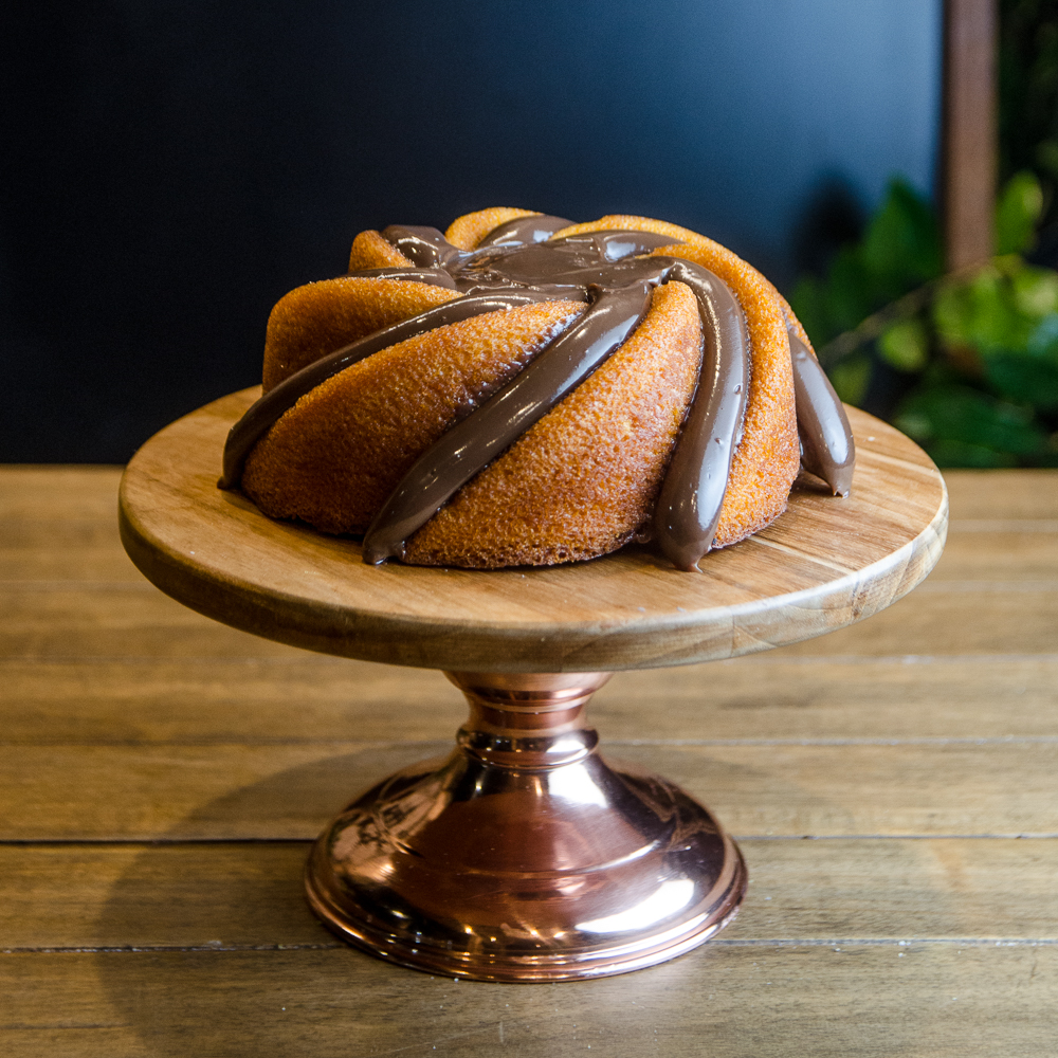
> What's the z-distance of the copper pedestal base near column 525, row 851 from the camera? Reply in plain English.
Depth: 771 mm.
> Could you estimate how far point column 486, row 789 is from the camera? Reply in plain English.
792 mm or so.
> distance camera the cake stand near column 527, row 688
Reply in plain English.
It's roughly 763 mm from the lens.
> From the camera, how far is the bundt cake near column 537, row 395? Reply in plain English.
Close to 669 mm.
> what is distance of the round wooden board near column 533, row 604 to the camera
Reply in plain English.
Roughly 639 mm.
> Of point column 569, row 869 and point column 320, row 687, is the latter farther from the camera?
Yes.
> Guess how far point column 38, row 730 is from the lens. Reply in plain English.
928 mm from the camera.
